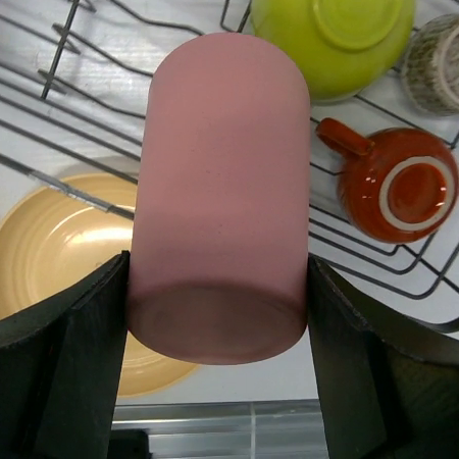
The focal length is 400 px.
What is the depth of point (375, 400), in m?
0.07
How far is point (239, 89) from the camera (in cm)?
13.3
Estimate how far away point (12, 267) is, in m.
0.33
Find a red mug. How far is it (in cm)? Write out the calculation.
Pixel: (398, 181)
Opposite edges: (340, 178), (458, 192)
Size in pixels = √((458 − 340)² + (192 − 178)²) = 119 px
Physical size ≈ 7.7 cm
Depth = focal length × physical size ÷ size in pixels = 400 × 7.7 ÷ 119 = 25.9 cm
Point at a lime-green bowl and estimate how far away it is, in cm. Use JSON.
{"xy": [342, 22], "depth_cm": 23.1}
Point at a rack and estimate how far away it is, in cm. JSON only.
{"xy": [88, 58], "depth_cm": 30.0}
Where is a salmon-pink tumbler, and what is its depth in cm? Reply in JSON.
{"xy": [219, 257], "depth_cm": 11.3}
